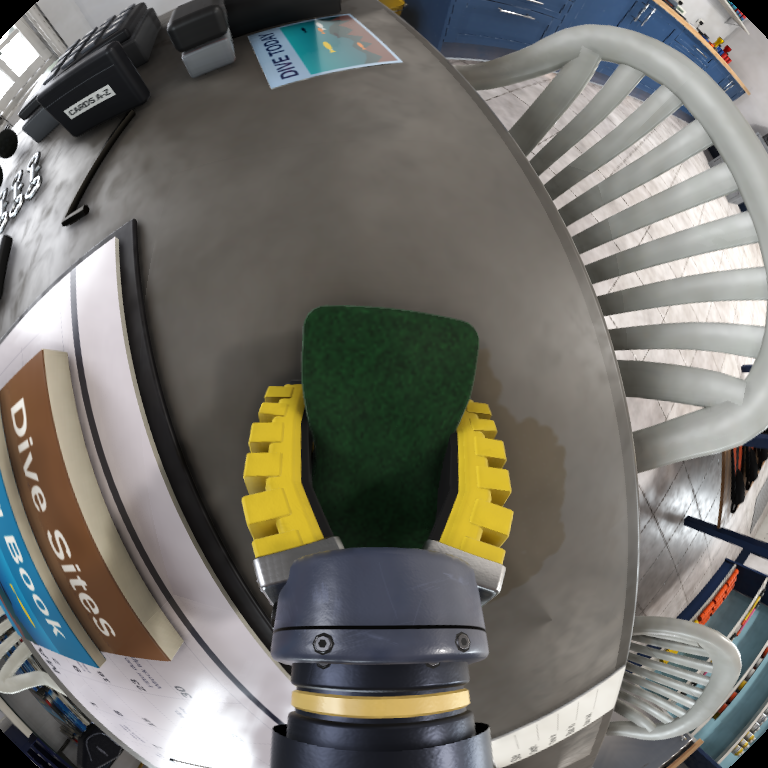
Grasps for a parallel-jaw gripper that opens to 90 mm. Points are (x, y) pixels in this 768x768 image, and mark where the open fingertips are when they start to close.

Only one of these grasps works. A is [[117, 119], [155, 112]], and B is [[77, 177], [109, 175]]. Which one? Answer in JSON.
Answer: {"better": "B", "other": "off_balance"}

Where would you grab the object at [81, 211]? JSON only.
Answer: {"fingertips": [[77, 176], [116, 164]]}

